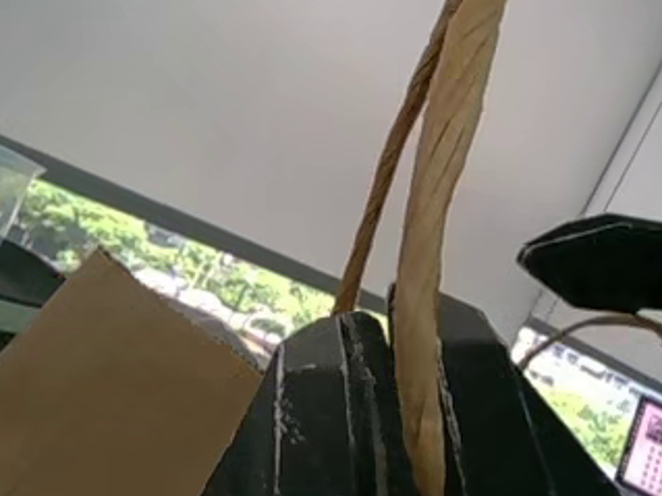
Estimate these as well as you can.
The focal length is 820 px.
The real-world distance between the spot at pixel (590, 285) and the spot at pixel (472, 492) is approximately 8 in.
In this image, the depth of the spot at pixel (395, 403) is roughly 3 in.
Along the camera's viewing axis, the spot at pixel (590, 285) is 10 in out.
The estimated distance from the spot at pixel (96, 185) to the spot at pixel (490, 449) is 36 in.
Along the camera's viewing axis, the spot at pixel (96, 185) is 37 in out.
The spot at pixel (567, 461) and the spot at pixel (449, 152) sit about 1 in from each other.
